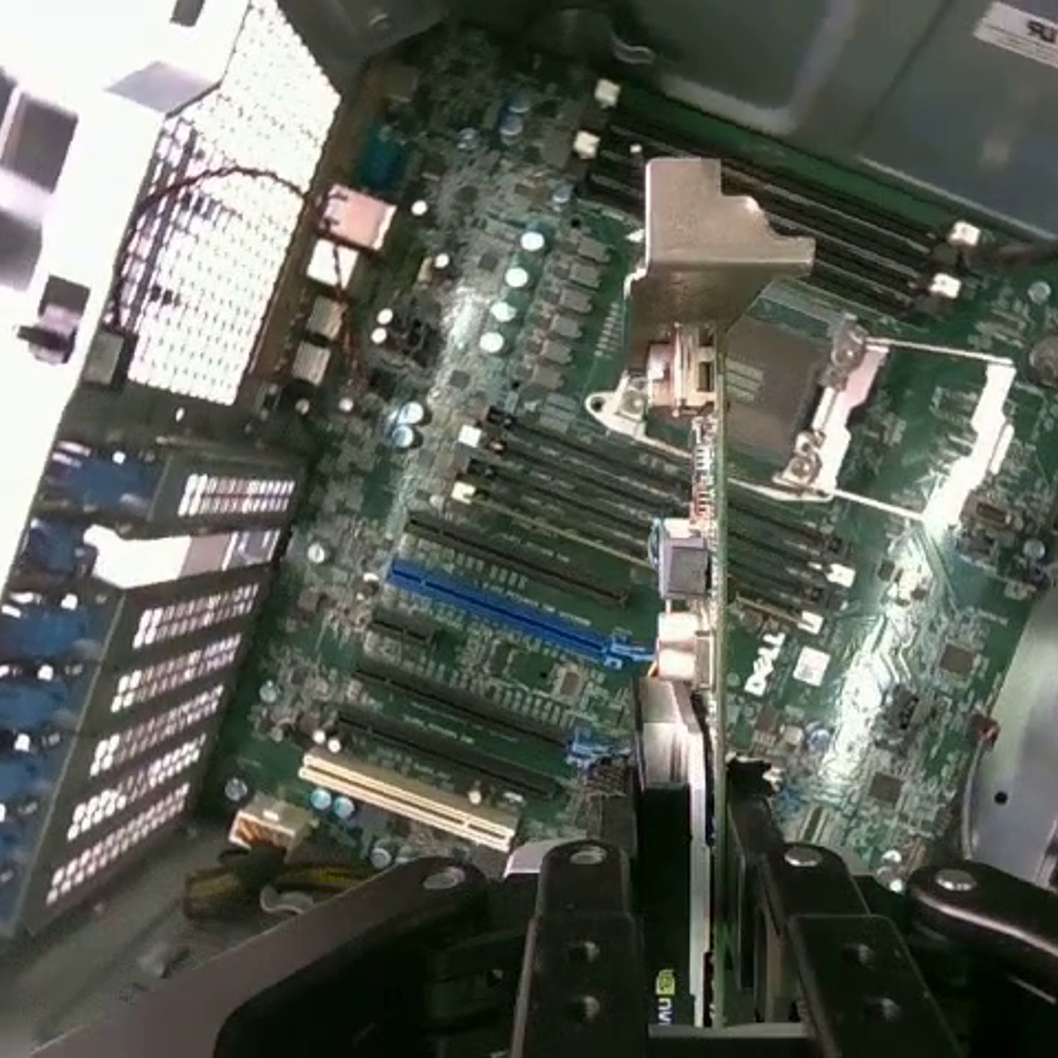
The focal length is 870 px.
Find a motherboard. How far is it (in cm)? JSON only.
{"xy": [450, 655], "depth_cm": 34.1}
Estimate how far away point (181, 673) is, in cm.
28.5
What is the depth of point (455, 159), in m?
0.333
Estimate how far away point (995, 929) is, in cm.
9.3
